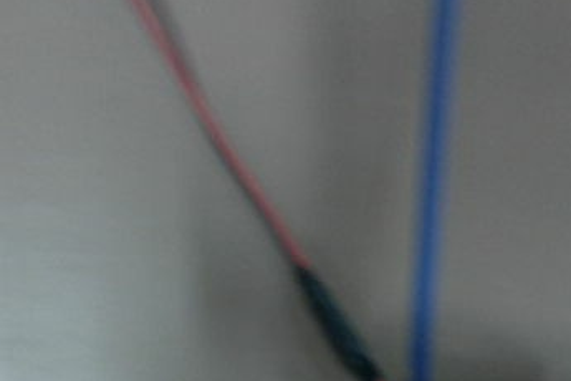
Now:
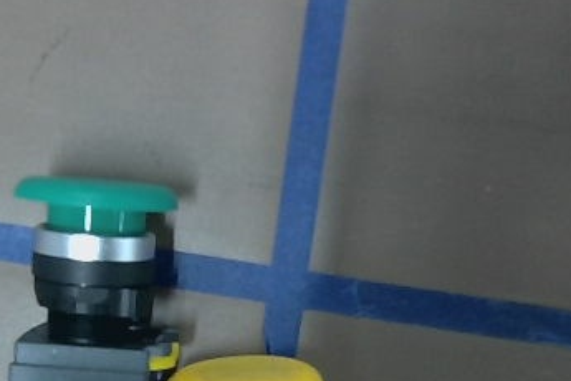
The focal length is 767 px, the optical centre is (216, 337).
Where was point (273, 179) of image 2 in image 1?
out of view
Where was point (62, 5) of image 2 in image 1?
out of view
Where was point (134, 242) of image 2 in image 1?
out of view
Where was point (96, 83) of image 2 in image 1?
out of view
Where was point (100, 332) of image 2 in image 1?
out of view
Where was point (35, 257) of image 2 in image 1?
out of view
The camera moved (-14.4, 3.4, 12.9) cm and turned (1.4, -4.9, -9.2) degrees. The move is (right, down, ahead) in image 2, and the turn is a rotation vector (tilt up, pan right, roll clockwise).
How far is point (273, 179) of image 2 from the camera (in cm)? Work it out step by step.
In image 1: out of view, so can't triangulate
Depth by eye ≈ 20.0 cm
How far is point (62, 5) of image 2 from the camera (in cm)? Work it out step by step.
In image 1: out of view, so can't triangulate
Depth by eye ≈ 19.7 cm
